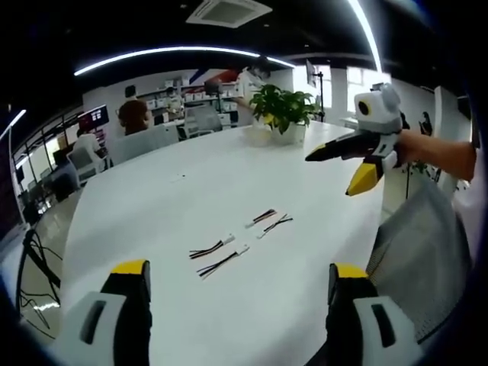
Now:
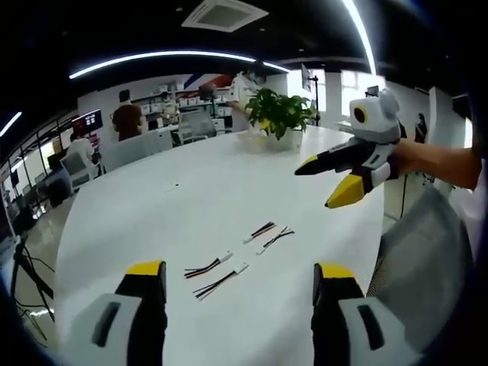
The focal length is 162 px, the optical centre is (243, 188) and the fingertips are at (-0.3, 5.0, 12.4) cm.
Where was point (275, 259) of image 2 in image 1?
[276, 244]
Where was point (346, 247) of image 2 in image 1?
[346, 238]
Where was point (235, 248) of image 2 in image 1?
[237, 231]
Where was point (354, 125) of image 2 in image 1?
[359, 117]
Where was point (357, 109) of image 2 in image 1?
[361, 103]
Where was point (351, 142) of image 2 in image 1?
[357, 132]
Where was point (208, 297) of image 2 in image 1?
[211, 276]
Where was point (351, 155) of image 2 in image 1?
[357, 144]
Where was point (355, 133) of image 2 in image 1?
[360, 125]
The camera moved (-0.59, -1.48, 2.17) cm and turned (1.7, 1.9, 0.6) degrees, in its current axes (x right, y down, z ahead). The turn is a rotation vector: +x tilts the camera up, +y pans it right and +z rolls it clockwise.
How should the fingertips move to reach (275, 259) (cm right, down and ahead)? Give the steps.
Same point in image 1: (276, 244)
Lens distortion: too large to triangulate
Depth by eye: about 25.8 cm
Right of the camera: about 5.6 cm
Down from the camera: about 12.3 cm
From the fingertips = (right, down, depth) - fingertips = (5.6, 12.3, 25.8) - (-0.3, 5.0, 12.4) = (5.9, 7.3, 13.4) cm
Would closing now pinch that exact spot? no
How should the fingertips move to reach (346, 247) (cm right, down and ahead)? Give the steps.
Same point in image 1: (346, 238)
Lens distortion: too large to triangulate
Depth by eye: about 25.7 cm
Right of the camera: about 20.4 cm
Down from the camera: about 11.6 cm
From the fingertips = (right, down, depth) - fingertips = (20.4, 11.6, 25.7) - (-0.3, 5.0, 12.4) = (20.7, 6.6, 13.3) cm
Would closing now pinch that exact spot? no
